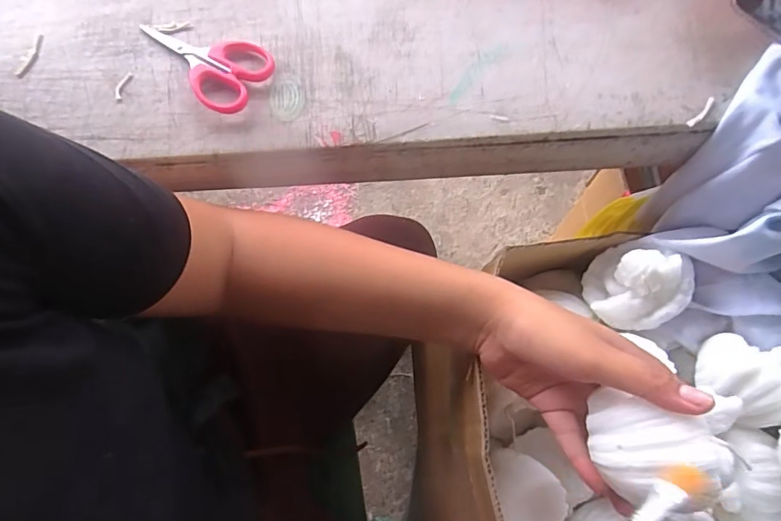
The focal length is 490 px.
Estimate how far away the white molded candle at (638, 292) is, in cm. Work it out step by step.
Opposite edges: (581, 285), (695, 285)
True span ≈ 8.7 cm
Span in the image = 695 − 581 = 114 px
Distance from the camera = focal length × true span ÷ span in the image = 490 × 8.7 ÷ 114 = 37.4 cm
